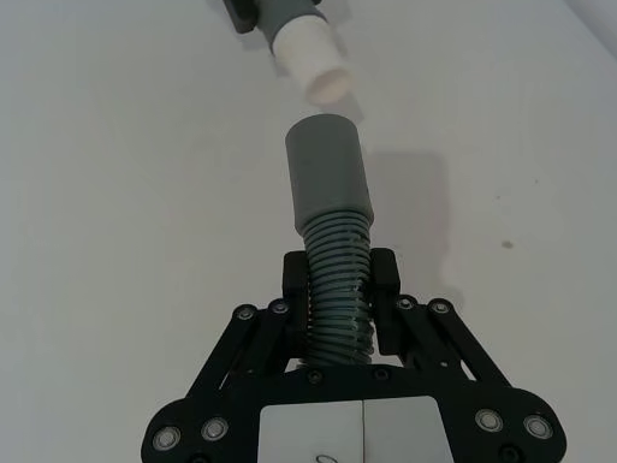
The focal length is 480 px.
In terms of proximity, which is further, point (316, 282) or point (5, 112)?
point (5, 112)

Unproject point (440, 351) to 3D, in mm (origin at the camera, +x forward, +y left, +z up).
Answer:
(140, -39, -35)

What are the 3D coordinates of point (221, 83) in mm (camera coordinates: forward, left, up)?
(343, 63, 108)

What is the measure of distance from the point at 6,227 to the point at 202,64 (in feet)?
0.580

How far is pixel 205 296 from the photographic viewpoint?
282mm

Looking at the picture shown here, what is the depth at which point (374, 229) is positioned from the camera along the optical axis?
28.8cm

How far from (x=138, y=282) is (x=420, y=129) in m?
0.206

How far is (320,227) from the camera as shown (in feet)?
0.564

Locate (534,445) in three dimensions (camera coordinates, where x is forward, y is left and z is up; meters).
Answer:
(0.105, -0.050, -0.047)

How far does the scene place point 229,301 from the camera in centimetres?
27.9

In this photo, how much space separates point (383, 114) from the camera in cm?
32.3

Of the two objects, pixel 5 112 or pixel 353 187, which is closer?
pixel 353 187

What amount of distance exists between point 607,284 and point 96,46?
0.393m

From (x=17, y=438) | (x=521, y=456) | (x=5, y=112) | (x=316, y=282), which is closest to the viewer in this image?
(x=521, y=456)

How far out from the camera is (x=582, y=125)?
31.2 centimetres

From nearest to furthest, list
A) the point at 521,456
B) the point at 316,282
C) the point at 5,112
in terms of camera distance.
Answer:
the point at 521,456 → the point at 316,282 → the point at 5,112

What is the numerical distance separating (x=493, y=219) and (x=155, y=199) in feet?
0.705

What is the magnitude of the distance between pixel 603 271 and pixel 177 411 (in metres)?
0.250

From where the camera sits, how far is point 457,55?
1.114 feet

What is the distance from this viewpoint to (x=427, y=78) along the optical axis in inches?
13.09

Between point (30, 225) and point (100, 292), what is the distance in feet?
0.245

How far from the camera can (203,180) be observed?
0.314m

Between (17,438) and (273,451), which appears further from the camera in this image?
(17,438)
